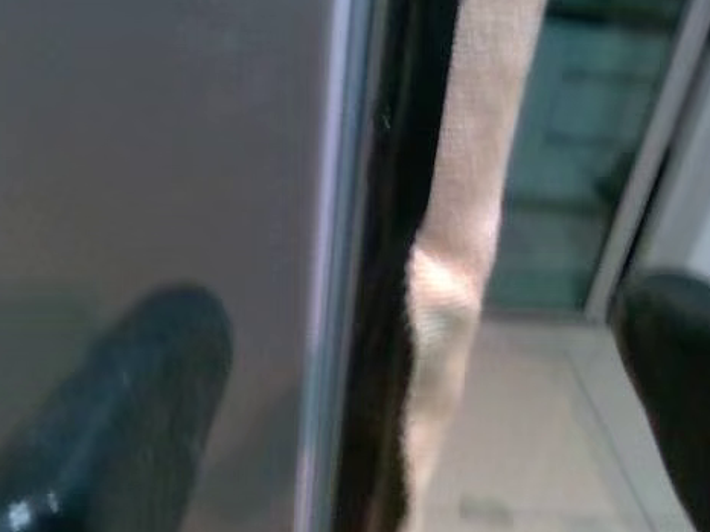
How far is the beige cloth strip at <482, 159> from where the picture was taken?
Around 14.3 centimetres.
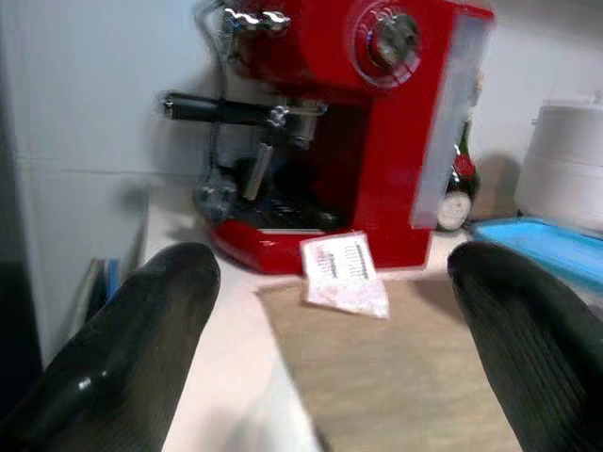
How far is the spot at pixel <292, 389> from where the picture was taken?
Around 23.2 centimetres.
